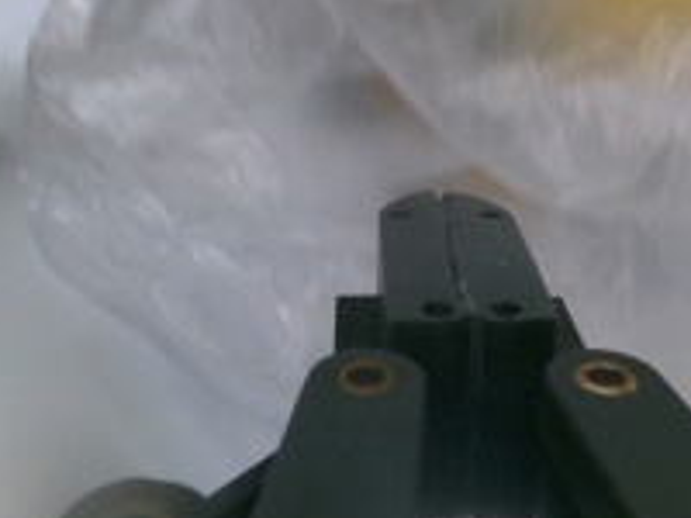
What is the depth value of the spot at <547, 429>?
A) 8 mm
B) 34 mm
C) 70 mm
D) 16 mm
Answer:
C
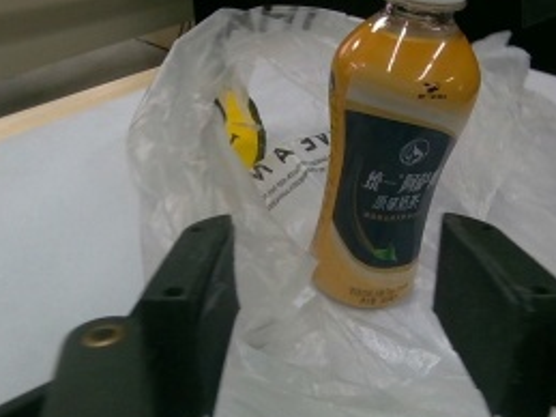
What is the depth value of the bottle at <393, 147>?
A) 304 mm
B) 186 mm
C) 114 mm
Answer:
B
